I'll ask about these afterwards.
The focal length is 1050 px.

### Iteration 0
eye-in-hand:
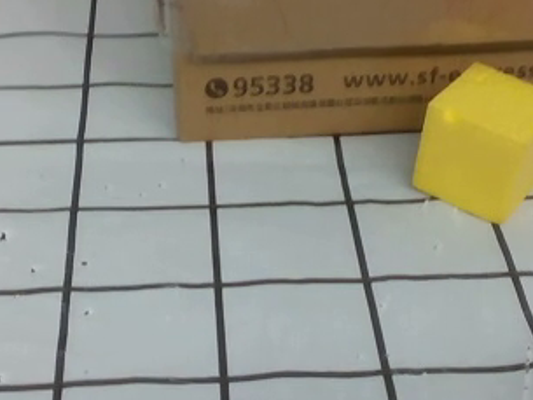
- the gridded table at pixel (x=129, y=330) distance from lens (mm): 326
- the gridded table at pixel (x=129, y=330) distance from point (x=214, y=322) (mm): 26
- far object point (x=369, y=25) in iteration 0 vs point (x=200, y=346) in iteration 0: point (x=369, y=25) in iteration 0
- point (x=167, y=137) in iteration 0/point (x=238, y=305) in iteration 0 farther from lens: point (x=167, y=137) in iteration 0

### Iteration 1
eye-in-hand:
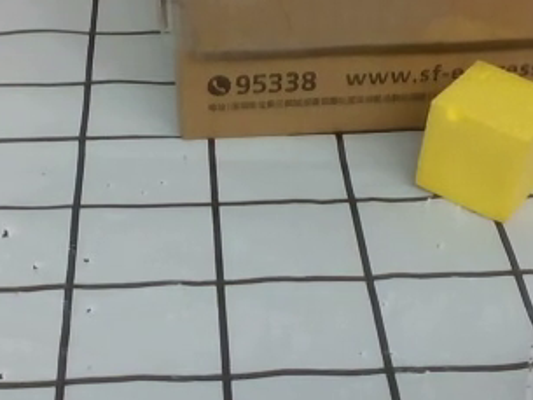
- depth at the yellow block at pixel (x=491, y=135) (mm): 354
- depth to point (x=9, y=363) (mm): 313
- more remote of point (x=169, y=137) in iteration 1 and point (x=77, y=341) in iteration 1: point (x=169, y=137) in iteration 1
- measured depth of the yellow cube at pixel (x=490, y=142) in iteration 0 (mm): 354
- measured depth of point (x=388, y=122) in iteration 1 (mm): 408
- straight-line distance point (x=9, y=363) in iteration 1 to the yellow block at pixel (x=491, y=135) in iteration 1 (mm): 172
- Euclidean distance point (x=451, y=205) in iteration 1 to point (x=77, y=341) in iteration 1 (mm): 142
